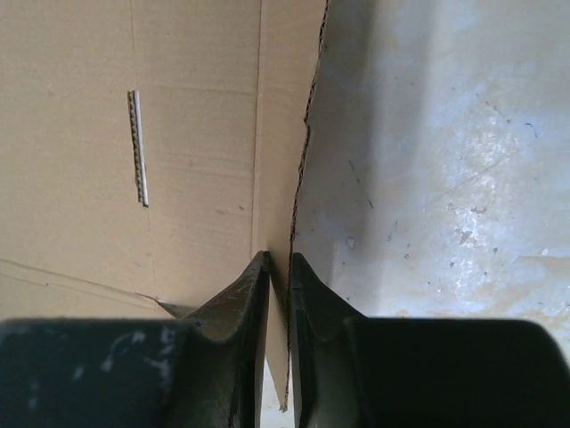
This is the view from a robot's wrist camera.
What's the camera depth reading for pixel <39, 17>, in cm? ~16.9 cm.
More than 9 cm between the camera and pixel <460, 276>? Yes.
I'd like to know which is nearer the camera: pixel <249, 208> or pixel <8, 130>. Pixel <249, 208>.
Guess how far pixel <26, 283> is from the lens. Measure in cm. ~24.0 cm.
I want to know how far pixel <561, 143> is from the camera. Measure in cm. ~12.6 cm.
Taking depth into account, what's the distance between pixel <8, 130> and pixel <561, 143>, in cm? ~27.0 cm.
